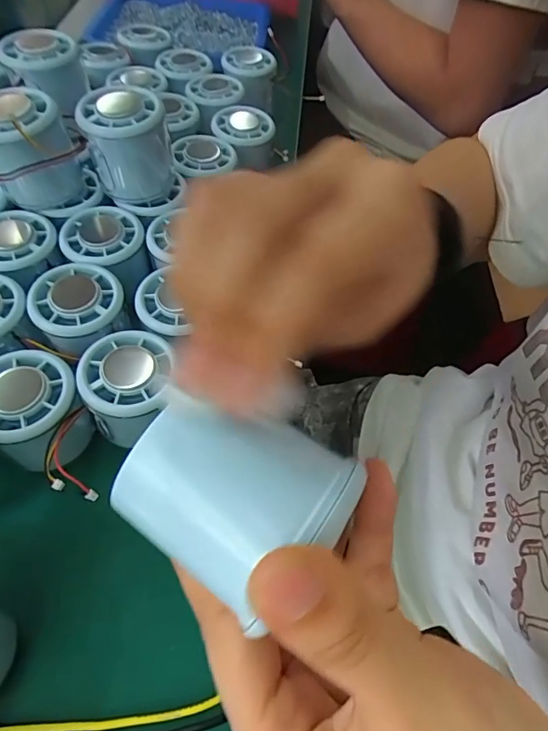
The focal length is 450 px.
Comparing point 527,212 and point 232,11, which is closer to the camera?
point 527,212

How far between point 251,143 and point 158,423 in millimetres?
346

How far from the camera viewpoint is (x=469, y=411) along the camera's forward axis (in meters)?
0.400

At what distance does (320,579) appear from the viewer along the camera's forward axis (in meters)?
0.099

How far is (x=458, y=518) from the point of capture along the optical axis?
0.326m

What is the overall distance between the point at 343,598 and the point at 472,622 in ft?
0.907

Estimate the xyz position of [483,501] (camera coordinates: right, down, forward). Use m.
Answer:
(0.146, 0.095, 0.313)

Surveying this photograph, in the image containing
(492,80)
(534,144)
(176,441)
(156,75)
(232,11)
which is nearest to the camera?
(176,441)

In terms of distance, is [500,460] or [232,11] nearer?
[500,460]

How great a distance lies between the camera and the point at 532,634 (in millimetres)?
237

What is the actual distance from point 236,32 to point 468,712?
74.7 cm

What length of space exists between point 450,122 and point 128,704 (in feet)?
2.018

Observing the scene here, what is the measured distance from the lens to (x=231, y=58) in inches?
18.52

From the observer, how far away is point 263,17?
0.610 metres

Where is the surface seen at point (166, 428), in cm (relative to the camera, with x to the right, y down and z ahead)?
(-2.9, 1.7, 11.9)

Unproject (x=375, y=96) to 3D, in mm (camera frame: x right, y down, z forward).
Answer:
(141, -375, 629)

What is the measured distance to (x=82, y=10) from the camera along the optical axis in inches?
31.39

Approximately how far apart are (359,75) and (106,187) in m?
0.466

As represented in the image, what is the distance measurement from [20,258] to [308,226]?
0.831ft

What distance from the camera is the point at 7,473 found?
0.281 meters

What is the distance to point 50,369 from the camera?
0.860ft

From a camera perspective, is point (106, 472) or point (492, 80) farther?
point (492, 80)

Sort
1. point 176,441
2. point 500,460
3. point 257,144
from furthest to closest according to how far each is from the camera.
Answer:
point 257,144 > point 500,460 > point 176,441
